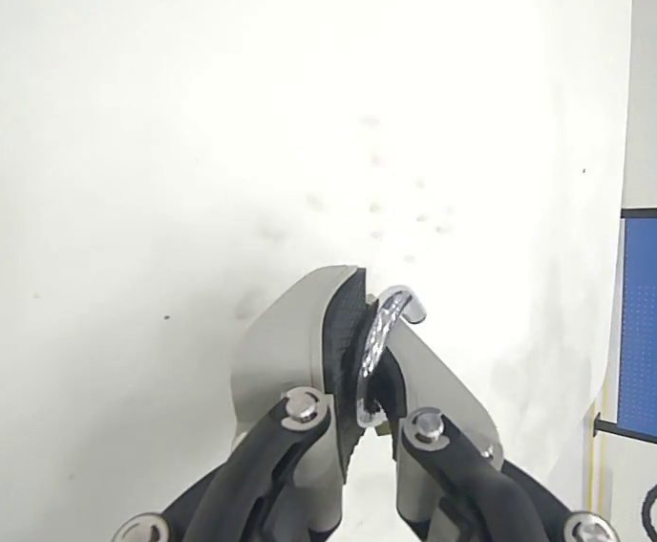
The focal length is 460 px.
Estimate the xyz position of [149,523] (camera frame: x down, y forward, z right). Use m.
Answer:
(0.039, 0.069, -0.028)

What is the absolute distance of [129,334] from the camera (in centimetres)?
11.3

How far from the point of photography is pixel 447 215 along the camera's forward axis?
21.2cm

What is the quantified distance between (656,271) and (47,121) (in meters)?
3.093

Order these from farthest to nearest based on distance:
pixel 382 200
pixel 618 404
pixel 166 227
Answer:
pixel 618 404 > pixel 382 200 > pixel 166 227

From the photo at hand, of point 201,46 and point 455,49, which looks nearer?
point 201,46

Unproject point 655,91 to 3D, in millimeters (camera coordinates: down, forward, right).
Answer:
(-979, 2319, 1754)

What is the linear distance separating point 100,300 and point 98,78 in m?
0.048

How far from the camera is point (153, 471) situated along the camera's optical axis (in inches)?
4.74

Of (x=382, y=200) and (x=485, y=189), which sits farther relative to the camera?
(x=485, y=189)

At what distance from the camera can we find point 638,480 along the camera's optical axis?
2.827 meters

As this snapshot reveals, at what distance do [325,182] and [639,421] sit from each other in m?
3.404

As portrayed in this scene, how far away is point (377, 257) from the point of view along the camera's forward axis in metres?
0.179

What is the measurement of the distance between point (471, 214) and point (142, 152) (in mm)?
165

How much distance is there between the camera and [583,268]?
0.407 metres

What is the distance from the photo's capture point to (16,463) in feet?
0.323

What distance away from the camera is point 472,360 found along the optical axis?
0.253 meters

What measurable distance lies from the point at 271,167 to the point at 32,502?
0.102 metres

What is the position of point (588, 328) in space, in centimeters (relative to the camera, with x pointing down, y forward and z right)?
(5.9, 45.1, 27.5)

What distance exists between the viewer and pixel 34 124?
9.7cm

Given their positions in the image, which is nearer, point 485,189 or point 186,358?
point 186,358

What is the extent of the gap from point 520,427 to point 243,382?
310 mm

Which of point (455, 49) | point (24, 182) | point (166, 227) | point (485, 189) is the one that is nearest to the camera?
point (24, 182)
